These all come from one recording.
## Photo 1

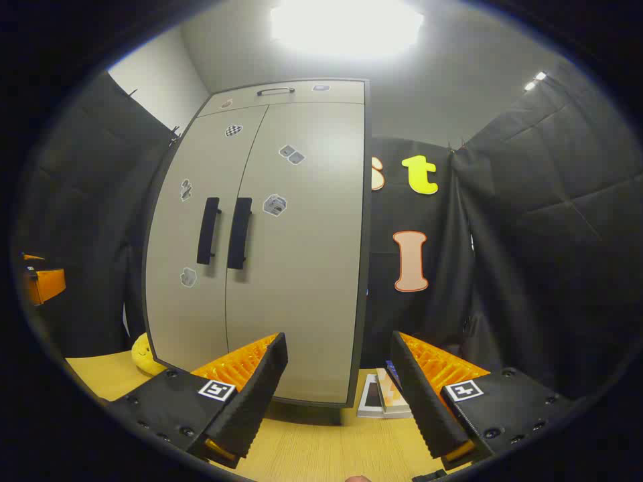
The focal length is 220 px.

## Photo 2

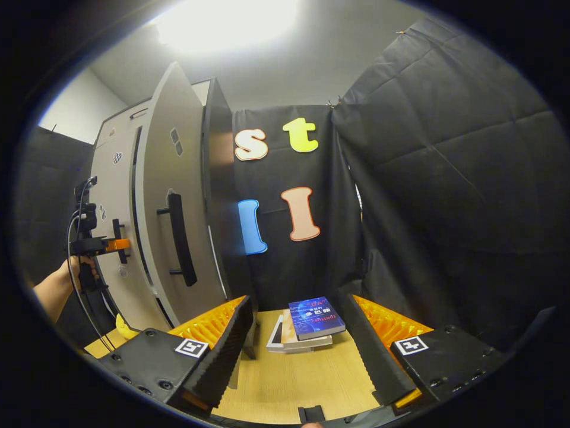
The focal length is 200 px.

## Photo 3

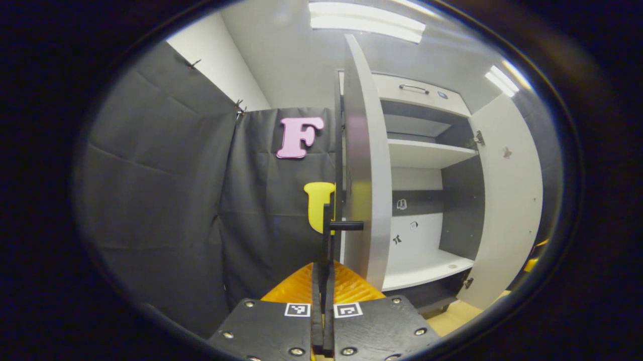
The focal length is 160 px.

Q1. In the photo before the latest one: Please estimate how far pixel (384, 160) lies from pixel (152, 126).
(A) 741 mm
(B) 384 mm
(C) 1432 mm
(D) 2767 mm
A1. A

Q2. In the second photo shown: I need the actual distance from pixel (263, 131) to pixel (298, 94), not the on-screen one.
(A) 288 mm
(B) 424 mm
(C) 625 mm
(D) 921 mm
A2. B

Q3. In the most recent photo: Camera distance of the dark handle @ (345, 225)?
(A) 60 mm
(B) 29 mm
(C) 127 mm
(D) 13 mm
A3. C

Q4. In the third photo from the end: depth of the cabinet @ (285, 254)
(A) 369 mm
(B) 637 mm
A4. A

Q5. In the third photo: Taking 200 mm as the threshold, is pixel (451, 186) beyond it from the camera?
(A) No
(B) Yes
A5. B

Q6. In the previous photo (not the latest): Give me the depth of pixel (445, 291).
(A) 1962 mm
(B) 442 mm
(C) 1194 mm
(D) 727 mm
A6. B

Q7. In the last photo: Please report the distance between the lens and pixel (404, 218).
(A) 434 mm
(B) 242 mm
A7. A

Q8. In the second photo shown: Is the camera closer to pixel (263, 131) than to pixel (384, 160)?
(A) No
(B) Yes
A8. A

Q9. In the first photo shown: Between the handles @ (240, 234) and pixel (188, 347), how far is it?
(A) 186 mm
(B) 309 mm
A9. B

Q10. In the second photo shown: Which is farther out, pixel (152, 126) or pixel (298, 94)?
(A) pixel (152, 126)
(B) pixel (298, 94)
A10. B

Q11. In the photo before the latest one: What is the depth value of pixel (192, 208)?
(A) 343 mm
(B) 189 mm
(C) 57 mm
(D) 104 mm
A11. A

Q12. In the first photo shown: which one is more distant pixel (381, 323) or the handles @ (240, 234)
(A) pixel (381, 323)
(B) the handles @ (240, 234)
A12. A

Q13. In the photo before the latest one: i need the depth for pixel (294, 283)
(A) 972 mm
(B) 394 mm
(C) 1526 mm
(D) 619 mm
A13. A

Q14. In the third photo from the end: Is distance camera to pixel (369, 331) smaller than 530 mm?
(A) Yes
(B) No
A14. B

